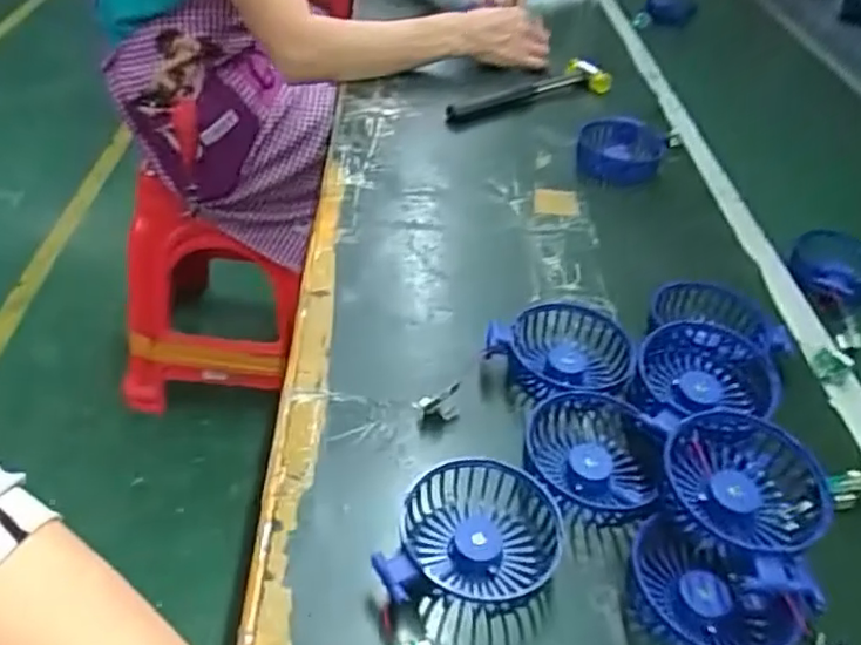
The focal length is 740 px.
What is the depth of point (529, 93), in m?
0.882
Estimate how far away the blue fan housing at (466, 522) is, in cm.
41.9
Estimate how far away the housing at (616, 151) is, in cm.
79.7
